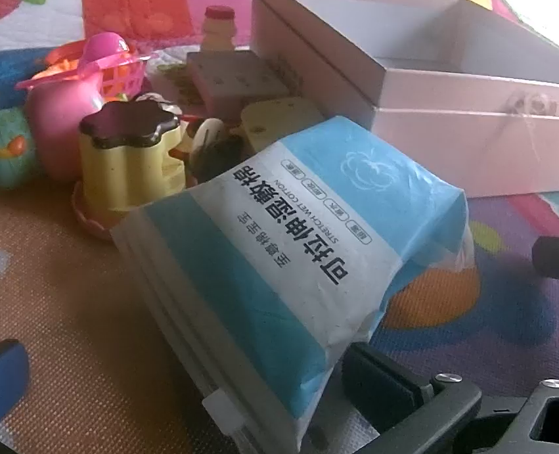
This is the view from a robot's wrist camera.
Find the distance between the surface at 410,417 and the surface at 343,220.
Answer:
Best guess: 6.8 centimeters.
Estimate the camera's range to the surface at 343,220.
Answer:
The camera is 14.3 centimeters from the surface at 343,220.
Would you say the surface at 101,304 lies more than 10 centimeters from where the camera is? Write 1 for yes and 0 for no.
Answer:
1
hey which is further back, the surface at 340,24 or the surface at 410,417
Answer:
The surface at 340,24 is the more distant one.
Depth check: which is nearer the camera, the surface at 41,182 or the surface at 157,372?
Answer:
The surface at 157,372 is closest.
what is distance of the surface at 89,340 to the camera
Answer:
About 15.0 centimeters from the camera.
